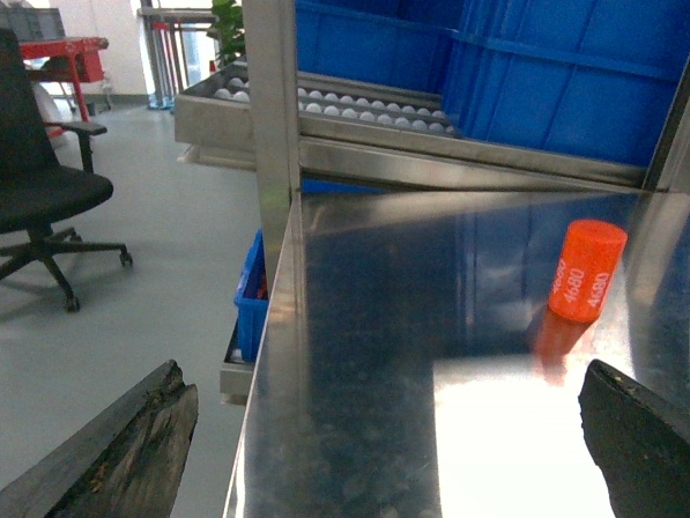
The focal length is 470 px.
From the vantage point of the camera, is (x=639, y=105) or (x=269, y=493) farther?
(x=639, y=105)

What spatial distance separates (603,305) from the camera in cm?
45.2

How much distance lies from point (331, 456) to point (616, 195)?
661 mm

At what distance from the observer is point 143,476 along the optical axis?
0.079 metres

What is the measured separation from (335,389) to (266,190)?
17.48 inches

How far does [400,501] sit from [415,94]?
3.534 ft

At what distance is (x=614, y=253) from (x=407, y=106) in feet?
2.707

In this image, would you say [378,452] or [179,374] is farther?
[378,452]

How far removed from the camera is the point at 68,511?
60 millimetres

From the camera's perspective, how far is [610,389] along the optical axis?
0.088 metres

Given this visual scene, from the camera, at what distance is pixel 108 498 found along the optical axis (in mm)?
68

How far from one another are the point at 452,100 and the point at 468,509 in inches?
32.97

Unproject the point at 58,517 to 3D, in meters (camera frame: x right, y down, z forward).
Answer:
(-0.037, 0.033, 0.058)

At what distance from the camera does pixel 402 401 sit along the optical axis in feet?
1.099

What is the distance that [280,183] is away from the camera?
0.720 metres

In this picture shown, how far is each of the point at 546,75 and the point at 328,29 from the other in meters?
0.595

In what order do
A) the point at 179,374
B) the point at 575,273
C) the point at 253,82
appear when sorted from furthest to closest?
the point at 253,82, the point at 575,273, the point at 179,374

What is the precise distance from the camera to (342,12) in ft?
3.618

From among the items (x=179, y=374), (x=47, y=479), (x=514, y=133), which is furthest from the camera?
(x=514, y=133)

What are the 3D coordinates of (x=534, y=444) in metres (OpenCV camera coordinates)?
(0.126, 0.124, 0.303)

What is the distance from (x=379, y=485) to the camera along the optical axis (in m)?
0.273

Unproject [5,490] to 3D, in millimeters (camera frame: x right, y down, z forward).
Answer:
(-48, 33, 64)

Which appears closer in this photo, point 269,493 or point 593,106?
point 269,493
